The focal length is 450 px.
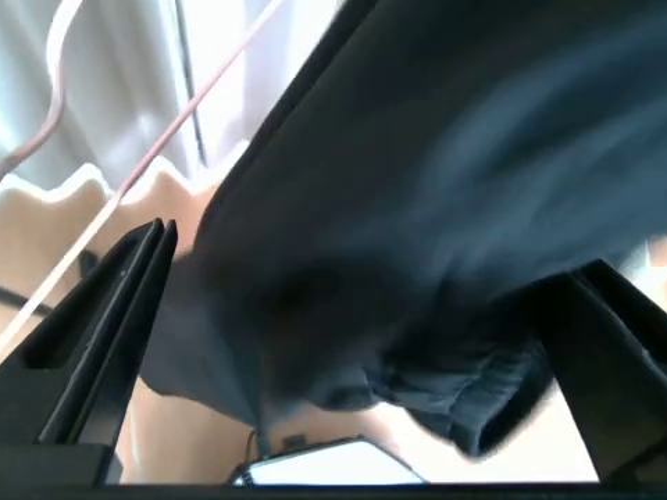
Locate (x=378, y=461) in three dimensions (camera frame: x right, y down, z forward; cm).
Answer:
(9.0, 43.0, 93.6)

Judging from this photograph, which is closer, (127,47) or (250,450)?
(127,47)

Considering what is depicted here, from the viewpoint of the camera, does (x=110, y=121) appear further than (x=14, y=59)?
Yes

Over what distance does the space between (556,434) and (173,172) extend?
1.221m

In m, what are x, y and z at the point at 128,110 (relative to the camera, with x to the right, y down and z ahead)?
(-0.427, -0.291, 0.925)

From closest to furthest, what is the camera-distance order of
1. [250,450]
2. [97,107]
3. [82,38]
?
[82,38] → [97,107] → [250,450]

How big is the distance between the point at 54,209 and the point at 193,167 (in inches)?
15.93

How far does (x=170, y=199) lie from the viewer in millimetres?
1226

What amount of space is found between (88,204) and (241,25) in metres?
0.681

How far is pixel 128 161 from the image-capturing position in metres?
1.067

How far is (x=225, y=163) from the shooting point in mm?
1214

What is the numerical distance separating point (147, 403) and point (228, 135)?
0.675 m

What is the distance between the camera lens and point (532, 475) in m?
1.210

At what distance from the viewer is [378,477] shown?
2.961 feet

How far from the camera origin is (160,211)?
1203 mm

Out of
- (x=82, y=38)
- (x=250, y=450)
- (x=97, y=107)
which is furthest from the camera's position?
(x=250, y=450)

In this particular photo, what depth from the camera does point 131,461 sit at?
1022 mm

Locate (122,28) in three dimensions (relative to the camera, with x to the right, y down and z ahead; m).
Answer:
(-0.342, -0.360, 0.719)

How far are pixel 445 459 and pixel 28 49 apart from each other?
4.084 feet

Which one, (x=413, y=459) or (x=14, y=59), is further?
(x=413, y=459)

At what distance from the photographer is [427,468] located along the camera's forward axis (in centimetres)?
115.7

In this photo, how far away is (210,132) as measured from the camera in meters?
1.029

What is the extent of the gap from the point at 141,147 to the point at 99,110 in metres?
0.201
